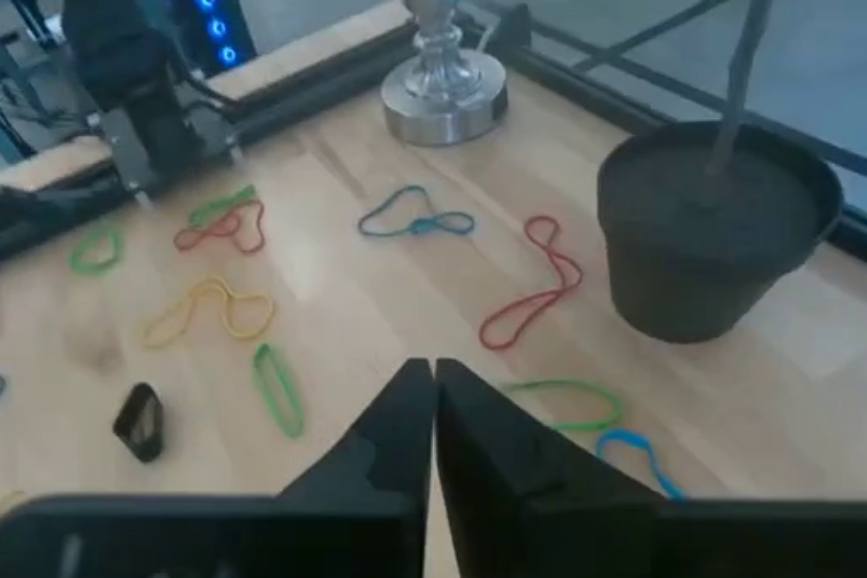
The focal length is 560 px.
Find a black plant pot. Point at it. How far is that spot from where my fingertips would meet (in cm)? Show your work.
Where the fingertips would meet: at (431, 399), depth ≈ 10.9 cm
Black plant pot: at (712, 232), depth ≈ 30.6 cm
Forward = object depth - fingertip depth = 30.6 - 10.9 = 19.7 cm
Right of the fingertips ≈ 17.5 cm
Down from the fingertips ≈ -5.8 cm
Total distance = sqrt(forward^2 + right^2 + down^2) = sqrt(19.7^2 + 17.5^2 + (-5.8)^2) = 27.0 cm
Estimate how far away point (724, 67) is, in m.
1.947
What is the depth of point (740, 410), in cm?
32.4
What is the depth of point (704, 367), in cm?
34.6
